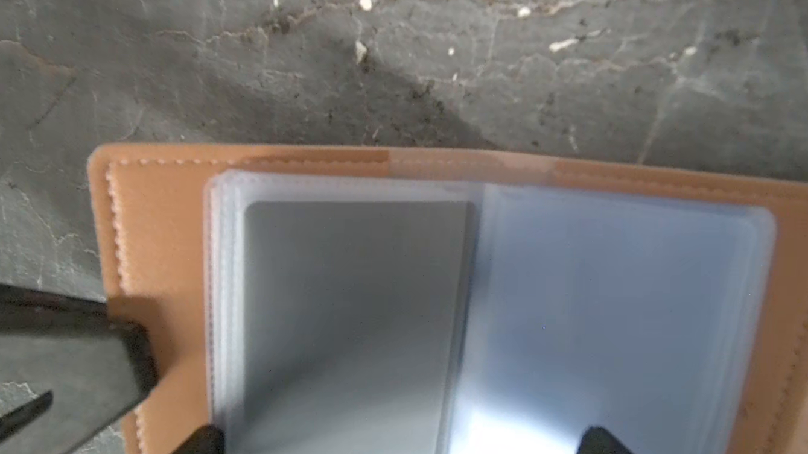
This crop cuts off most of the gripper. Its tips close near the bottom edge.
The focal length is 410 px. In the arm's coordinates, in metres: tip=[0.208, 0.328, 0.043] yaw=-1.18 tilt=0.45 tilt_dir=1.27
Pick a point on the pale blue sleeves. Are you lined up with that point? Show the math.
Pale blue sleeves: at (621, 322)
Going straight down, the gripper lands at: (415, 416)
Offset right in the image ≈ 0.047 m
Offset up in the image ≈ 0.025 m
Image right, in the arm's axes = (cos(yaw), sin(yaw)) = (cos(-1.18), sin(-1.18)) = (0.381, -0.925)
Image up, in the arm's axes = (-sin(yaw), cos(yaw)) = (0.925, 0.381)
Move = offset right * image right + offset up * image up = 0.047 * (0.381, -0.925) + 0.025 * (0.925, 0.381) = (0.041, -0.034) m
Target = tip + move = (0.208, 0.328) + (0.041, -0.034) = (0.249, 0.294) m
Length of the move = sqrt(0.041^2 + (-0.034)^2) = 0.053 m
Lined up (within 0.02 m)? 0.053 >= 0.02, so no
